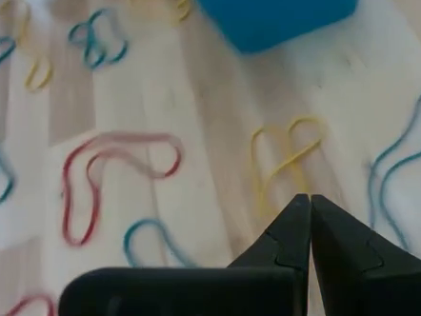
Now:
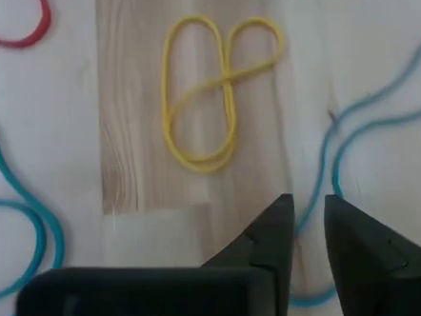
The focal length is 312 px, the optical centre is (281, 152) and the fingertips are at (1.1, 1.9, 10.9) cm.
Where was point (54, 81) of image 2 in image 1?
[189, 190]
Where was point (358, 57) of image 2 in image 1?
[375, 121]
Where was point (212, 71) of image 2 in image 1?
[281, 158]
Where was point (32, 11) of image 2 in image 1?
[170, 155]
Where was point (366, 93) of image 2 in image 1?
[388, 144]
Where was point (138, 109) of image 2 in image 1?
[241, 195]
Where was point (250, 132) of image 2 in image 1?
[315, 191]
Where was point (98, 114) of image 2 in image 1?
[218, 204]
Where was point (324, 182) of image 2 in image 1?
[376, 214]
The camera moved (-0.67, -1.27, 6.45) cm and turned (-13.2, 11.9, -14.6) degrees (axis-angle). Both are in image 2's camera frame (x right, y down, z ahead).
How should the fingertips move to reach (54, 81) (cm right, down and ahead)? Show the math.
In image 1: (189, 190)
Lens distortion: small
Without the rotation = (189, 190) rotated by (13.2, -11.9, 14.6) degrees = (114, 83)
Disparity in x = 114 - 54 = 60 px
Pixels from centre = 114 - 281 = -167 px
Depth = (focal length * move right - pixels from centre * move ahead) / disparity = (312 * (-0.67) - (-167) * 6.45) / 60 = (-209.04 - (-1077.15)) / 60 = 868.11 / 60 = 14.5 cm
Right of the camera: about -10.7 cm
Down from the camera: about -3.4 cm
From the fingertips = (right, down, depth) - fingertips = (-10.7, -3.4, 14.5) - (1.1, 1.9, 10.9) = (-11.8, -5.3, 3.6) cm
Between the fingers? no
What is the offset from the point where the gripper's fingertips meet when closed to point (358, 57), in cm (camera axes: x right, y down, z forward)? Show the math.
In image 1: (375, 121)
Lens distortion: small
Without the rotation = (375, 121) rotated by (13.2, -11.9, 14.6) degrees = (324, 66)
Disparity in x = 324 - 358 = -34 px
Pixels from centre = 324 - 281 = 43 px
Depth = (focal length * move right - pixels from centre * move ahead) / disparity = (312 * (-0.67) - 43 * 6.45) / (-34) = (-209.04 - 277.35) / (-34) = -486.39 / (-34) = 14.3 cm
Right of the camera = (x - centre x) * depth / focal length = (358 - 281) * 14.3 / 312 = 3.5 cm
Down from the camera = (y - centre y) * depth / focal length = (57 - 152) * 14.3 / 312 = -4.4 cm
From the fingertips = (right, down, depth) - fingertips = (3.5, -4.4, 14.3) - (1.1, 1.9, 10.9) = (2.4, -6.3, 3.4) cm
Between the fingers? no
